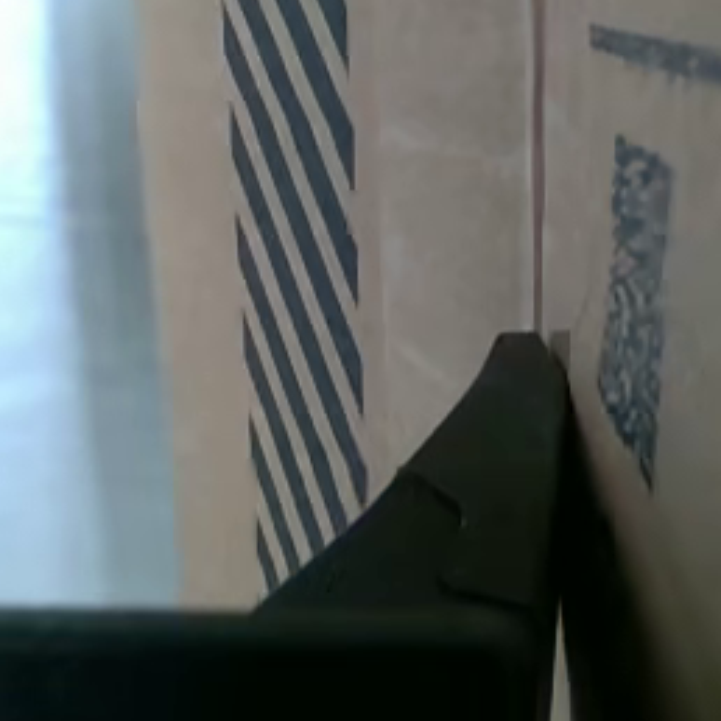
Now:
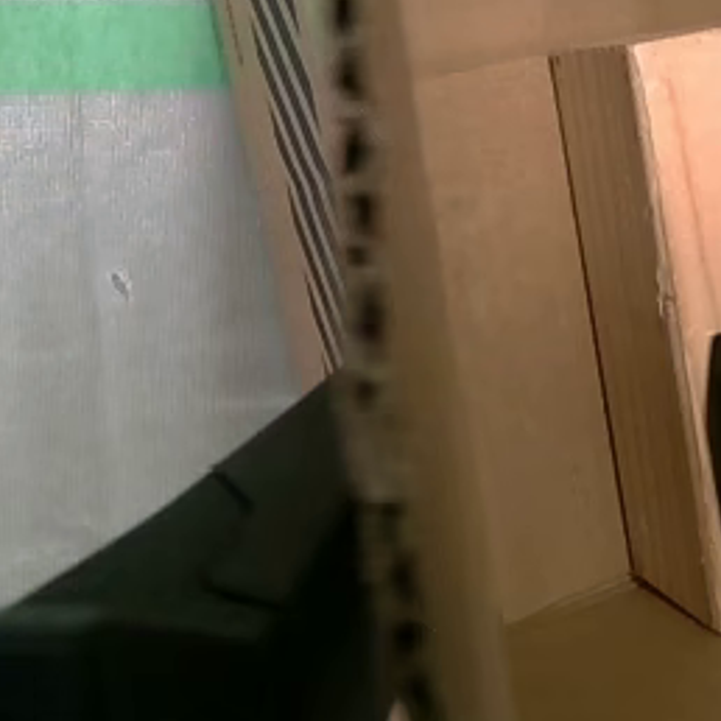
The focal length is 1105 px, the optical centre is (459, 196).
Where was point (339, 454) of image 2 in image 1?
on the gripper
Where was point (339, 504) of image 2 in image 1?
on the gripper
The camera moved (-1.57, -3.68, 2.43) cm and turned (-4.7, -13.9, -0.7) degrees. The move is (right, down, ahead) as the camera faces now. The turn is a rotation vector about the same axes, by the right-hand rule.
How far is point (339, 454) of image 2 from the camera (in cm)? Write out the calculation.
In image 1: it moves with the camera, so can't triangulate
Estimated depth ~ 7.8 cm
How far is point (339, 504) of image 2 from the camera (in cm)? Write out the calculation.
In image 1: it moves with the camera, so can't triangulate
Estimated depth ~ 7.1 cm
